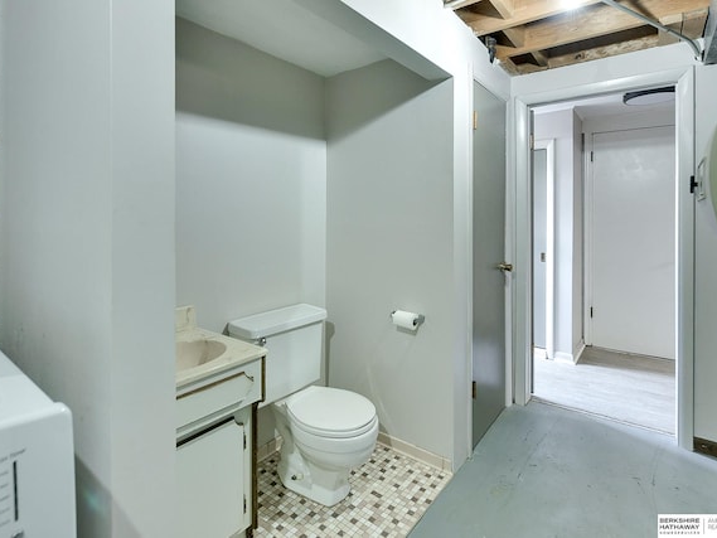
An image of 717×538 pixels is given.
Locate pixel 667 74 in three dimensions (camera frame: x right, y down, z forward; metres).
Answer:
(1.65, -1.04, 2.25)

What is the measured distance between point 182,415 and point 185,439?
11cm

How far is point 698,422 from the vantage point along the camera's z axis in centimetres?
228

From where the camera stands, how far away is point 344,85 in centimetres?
242

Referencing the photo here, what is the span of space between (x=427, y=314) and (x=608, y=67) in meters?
1.79

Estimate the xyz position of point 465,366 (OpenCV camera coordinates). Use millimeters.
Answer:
(564, 513, 2188)

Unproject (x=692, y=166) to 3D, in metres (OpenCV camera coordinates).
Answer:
(1.76, -0.54, 2.22)

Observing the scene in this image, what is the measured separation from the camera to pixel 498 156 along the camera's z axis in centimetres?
251

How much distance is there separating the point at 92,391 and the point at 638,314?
4.47 m

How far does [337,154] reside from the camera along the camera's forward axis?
2466mm

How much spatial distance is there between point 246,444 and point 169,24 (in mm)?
1355

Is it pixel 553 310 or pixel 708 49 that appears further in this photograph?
pixel 553 310

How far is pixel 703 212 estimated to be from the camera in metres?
2.16

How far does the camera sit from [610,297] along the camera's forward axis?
13.4ft

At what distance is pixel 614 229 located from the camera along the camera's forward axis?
13.2 ft

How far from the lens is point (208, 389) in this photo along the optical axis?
1323 millimetres

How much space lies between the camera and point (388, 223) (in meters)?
2.26

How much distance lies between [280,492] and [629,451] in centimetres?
190

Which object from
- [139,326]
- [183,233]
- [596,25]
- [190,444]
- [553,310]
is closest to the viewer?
[139,326]

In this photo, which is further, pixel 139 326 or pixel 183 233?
pixel 183 233

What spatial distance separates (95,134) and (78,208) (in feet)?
0.57

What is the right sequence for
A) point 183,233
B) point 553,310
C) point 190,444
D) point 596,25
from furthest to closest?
point 553,310 > point 596,25 > point 183,233 > point 190,444

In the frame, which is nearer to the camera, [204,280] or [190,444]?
[190,444]
